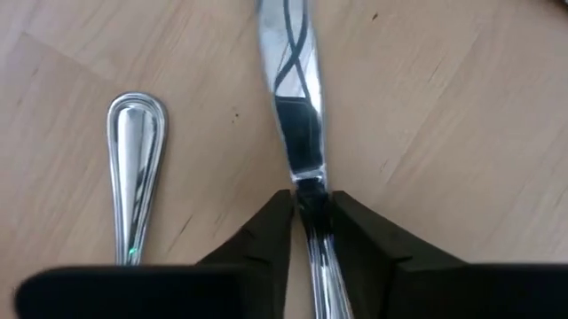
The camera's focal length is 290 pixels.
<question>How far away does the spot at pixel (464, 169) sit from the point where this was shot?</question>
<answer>0.099 m</answer>
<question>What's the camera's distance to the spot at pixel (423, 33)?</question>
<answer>0.092 m</answer>
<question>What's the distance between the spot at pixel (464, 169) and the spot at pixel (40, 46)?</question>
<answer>0.147 m</answer>
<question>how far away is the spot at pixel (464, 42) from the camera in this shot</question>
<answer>0.093 m</answer>
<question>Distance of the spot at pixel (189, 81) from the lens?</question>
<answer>0.094 m</answer>
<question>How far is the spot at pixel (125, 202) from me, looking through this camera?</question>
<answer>0.098 m</answer>
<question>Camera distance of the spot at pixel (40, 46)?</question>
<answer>0.094 m</answer>
